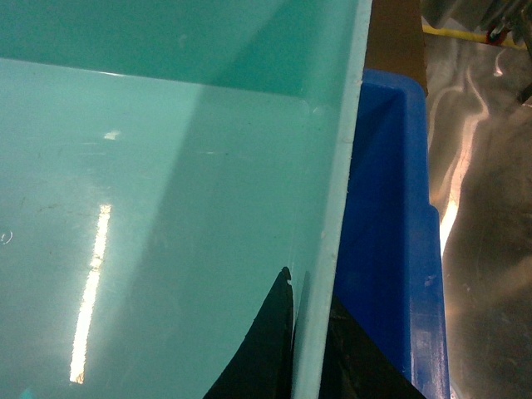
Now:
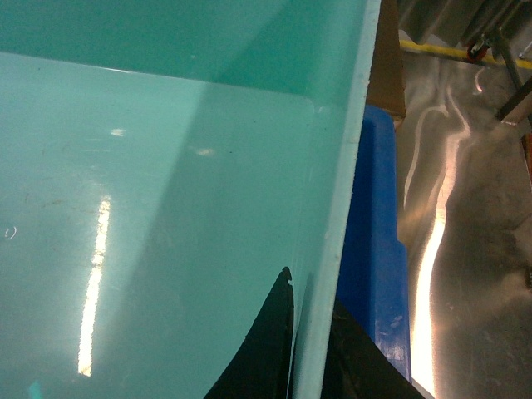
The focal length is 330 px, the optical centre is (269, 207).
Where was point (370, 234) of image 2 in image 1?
[402, 200]
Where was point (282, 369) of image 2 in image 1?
on the gripper
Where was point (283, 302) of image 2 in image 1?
on the gripper
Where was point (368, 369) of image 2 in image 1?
on the gripper
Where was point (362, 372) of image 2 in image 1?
on the gripper
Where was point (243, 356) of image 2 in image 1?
on the gripper
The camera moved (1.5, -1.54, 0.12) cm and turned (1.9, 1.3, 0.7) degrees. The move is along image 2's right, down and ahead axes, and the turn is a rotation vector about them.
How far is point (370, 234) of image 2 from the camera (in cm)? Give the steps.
Same point in image 1: (402, 200)
Lens distortion: small
With the camera's turn undone = (402, 200) rotated by (-1.9, -1.3, -0.7) degrees = (393, 209)
Parallax in y = 209 - 234 = -25 px
Pixels from centre = 209 - 207 = 2 px
Depth = (focal length · move down - pixels from centre · move ahead) / parallax = (330 · (-1.54) - 2 · 0.12) / (-25) = (-508.2 - 0.24) / (-25) = -508.44 / (-25) = 20.3 cm
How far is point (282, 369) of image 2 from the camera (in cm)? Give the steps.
Same point in image 1: it moves with the camera, so can't triangulate
Estimated depth ≈ 6.5 cm
